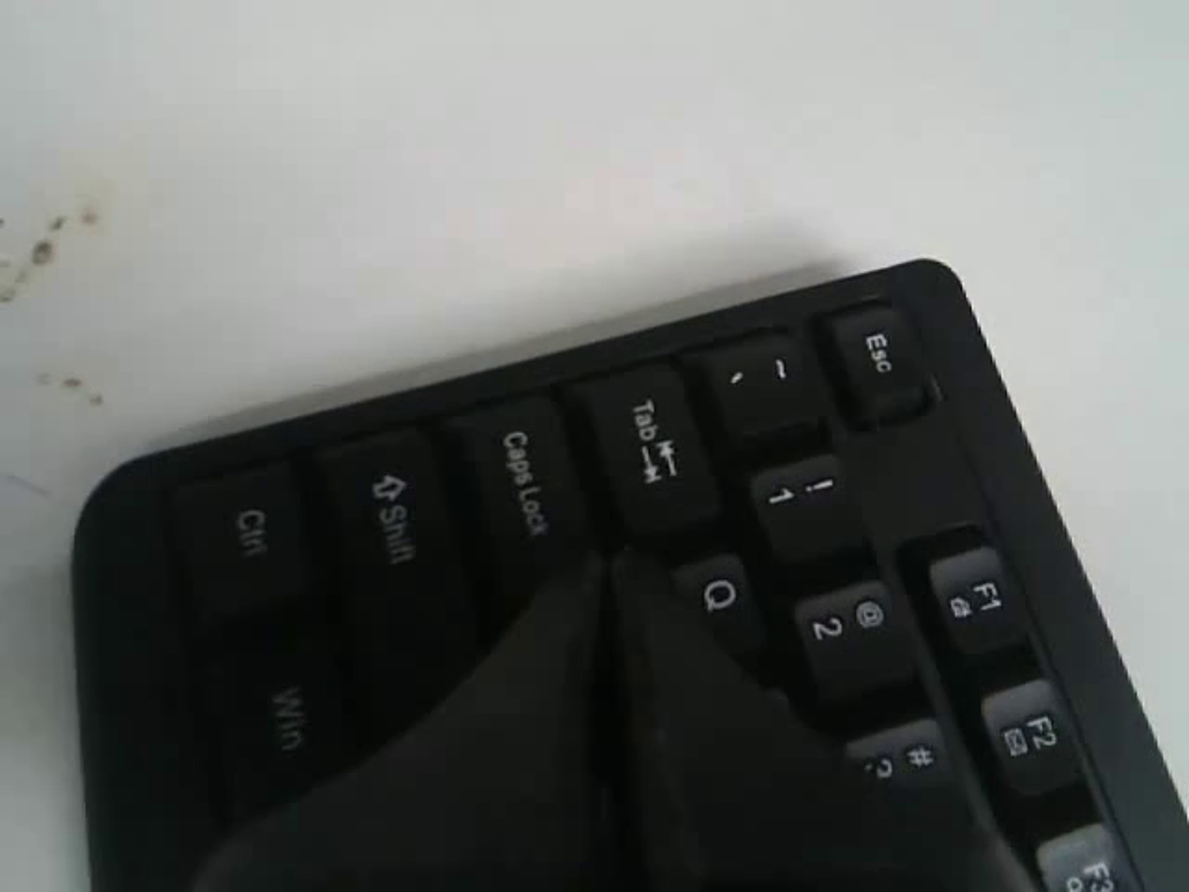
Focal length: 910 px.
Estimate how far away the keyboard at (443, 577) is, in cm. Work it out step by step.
Actual size ≈ 14.4 cm
Edges: (73, 577), (1084, 577)
Size in pixels = 1084 - 73 = 1011 px
Distance from the camera = focal length * actual size / size in pixels = 910 * 14.4 / 1011 = 13.0 cm
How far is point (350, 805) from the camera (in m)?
0.059
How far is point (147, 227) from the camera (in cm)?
15.7
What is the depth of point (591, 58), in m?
0.174
